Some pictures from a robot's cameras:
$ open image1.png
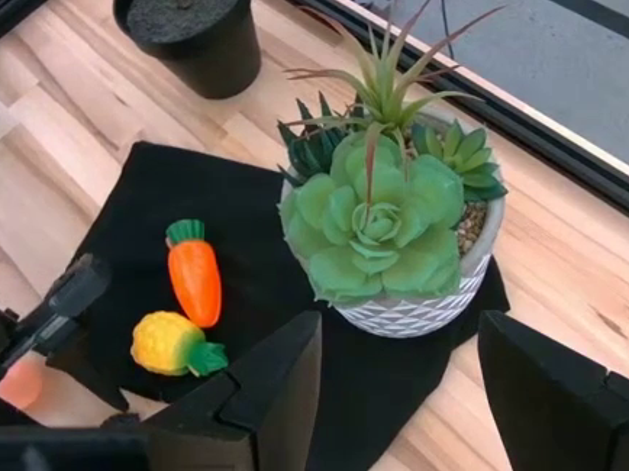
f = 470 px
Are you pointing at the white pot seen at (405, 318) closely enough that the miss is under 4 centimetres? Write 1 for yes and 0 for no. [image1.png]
0
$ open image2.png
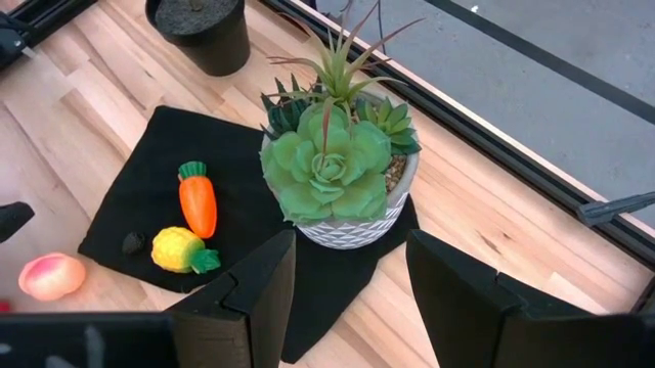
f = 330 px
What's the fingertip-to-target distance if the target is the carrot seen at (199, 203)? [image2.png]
roughly 31 centimetres
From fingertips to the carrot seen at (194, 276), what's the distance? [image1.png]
About 31 centimetres.
